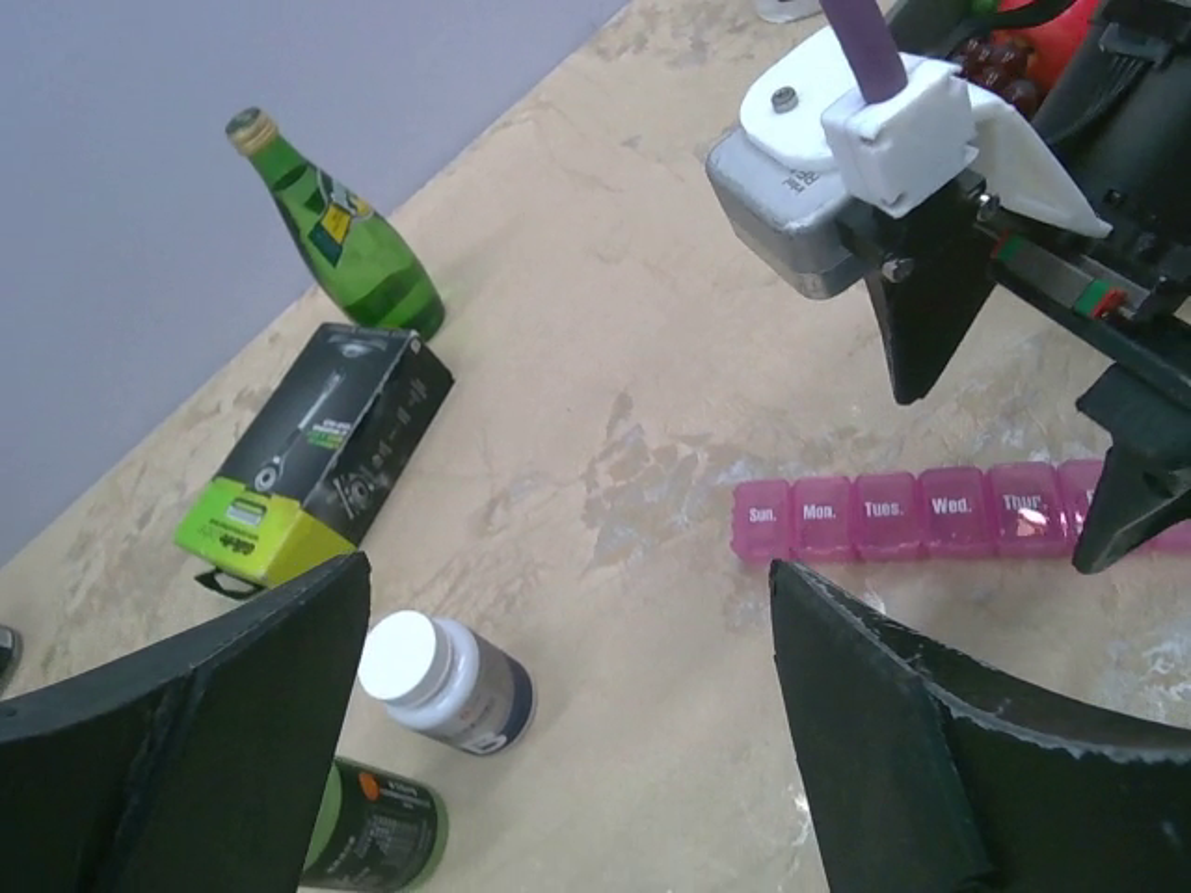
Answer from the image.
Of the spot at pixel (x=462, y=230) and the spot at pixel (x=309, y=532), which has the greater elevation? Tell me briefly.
The one that's higher is the spot at pixel (x=309, y=532).
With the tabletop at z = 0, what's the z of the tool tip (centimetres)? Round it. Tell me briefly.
The fingertips are 21 cm off the tabletop.
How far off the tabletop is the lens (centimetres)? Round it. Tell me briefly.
The lens's height over the tabletop is 34 cm.
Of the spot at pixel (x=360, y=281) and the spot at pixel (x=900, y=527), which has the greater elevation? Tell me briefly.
The one that's higher is the spot at pixel (x=360, y=281).
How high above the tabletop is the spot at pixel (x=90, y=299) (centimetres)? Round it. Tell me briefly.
Relative to the tabletop, the height of the spot at pixel (x=90, y=299) is 11 cm.
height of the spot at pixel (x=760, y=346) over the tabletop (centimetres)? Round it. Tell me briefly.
The spot at pixel (x=760, y=346) is 0 cm above the tabletop.
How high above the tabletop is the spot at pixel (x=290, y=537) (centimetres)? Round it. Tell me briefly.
Measured up from the tabletop, the spot at pixel (x=290, y=537) is at 5 cm.
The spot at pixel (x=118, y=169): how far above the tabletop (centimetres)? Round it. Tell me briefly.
Relative to the tabletop, the height of the spot at pixel (x=118, y=169) is 16 cm.
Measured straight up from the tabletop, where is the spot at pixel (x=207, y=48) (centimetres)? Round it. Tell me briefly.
The spot at pixel (x=207, y=48) is 19 cm above the tabletop.
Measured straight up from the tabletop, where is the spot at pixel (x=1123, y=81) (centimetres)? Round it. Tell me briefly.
Relative to the tabletop, the height of the spot at pixel (x=1123, y=81) is 21 cm.
